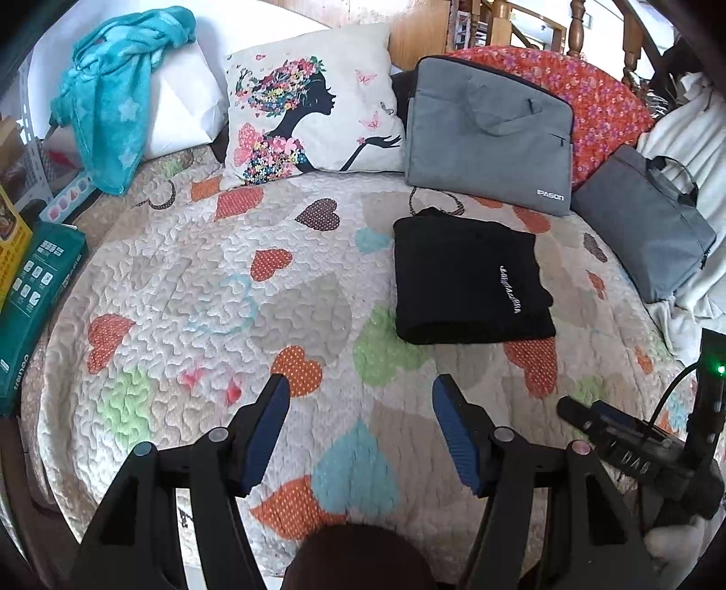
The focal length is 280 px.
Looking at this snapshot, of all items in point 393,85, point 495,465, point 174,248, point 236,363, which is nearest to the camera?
point 495,465

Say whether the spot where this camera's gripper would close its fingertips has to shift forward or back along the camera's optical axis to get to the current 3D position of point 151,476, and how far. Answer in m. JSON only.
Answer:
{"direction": "back", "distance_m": 0.082}

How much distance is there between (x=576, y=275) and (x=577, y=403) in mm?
329

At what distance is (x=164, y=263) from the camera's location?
13.41 inches

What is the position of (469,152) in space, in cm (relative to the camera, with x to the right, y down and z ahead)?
(20.6, -28.9, 44.5)

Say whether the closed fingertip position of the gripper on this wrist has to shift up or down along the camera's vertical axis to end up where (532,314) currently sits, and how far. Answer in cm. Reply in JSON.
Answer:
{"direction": "up", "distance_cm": 2.5}

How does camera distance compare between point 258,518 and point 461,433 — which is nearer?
point 461,433

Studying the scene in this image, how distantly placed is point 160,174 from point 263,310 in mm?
477

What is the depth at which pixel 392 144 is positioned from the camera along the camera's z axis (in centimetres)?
45.6

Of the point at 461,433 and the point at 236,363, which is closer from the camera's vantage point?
the point at 461,433

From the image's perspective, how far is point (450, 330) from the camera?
0.894 ft

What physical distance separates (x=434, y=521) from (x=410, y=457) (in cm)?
7.2

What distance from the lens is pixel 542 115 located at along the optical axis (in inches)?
15.20

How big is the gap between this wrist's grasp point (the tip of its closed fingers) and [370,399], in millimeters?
136

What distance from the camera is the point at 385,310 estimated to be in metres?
0.32

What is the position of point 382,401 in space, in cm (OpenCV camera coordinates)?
(2.0, 9.2, 25.4)

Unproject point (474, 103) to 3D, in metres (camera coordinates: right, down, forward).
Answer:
(0.215, -0.382, 0.395)

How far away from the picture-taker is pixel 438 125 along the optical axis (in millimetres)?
427

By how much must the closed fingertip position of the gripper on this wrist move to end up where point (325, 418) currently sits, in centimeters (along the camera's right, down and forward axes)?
(-3.3, 6.9, 11.0)

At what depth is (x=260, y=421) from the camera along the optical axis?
8.0 centimetres

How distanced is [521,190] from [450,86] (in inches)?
9.79

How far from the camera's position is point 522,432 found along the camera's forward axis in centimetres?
22.8

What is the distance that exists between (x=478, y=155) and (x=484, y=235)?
0.26 m

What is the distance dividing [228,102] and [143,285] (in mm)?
517

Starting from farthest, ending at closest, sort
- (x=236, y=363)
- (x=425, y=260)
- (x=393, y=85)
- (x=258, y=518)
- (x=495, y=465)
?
1. (x=393, y=85)
2. (x=425, y=260)
3. (x=236, y=363)
4. (x=258, y=518)
5. (x=495, y=465)

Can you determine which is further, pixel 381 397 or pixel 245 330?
pixel 245 330

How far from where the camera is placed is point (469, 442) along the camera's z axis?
72 millimetres
